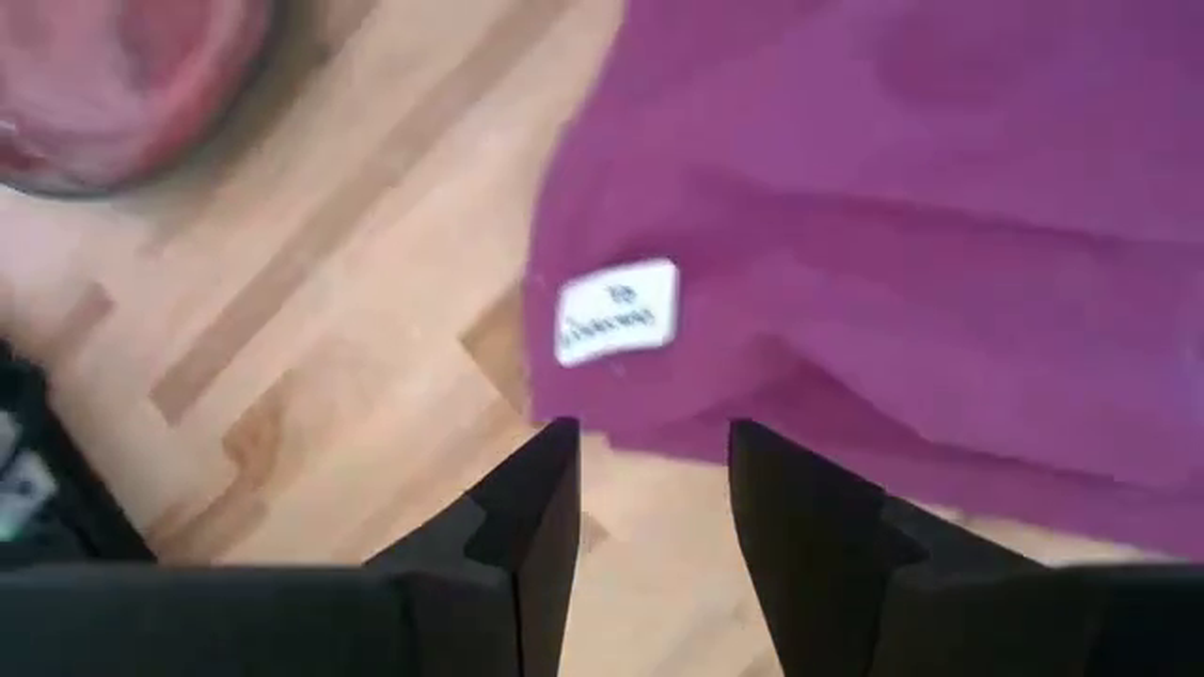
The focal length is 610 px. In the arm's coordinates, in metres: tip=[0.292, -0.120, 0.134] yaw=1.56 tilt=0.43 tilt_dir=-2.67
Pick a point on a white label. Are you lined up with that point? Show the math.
White label: at (617, 309)
Where the gripper would land: (705, 402)
Gap right in the image ≈ -0.032 m
Gap up in the image ≈ 0.037 m
Image right, in the arm's axes = (cos(yaw), sin(yaw)) = (cos(1.56), sin(1.56)) = (0.011, 1.000)
Image up, in the arm's axes = (-sin(yaw), cos(yaw)) = (-1.000, 0.011)
Move = gap right × image right + gap up × image up = -0.032 × (0.011, 1.000) + 0.037 × (-1.000, 0.011) = (-0.037, -0.032) m
New position = tip + move = (0.292, -0.120) + (-0.037, -0.032) = (0.255, -0.152) m
Distance to move = √((-0.037)² + (-0.032)²) = 0.049 m
Lined up (within 0.02 m)? 0.049 ≥ 0.02, so no
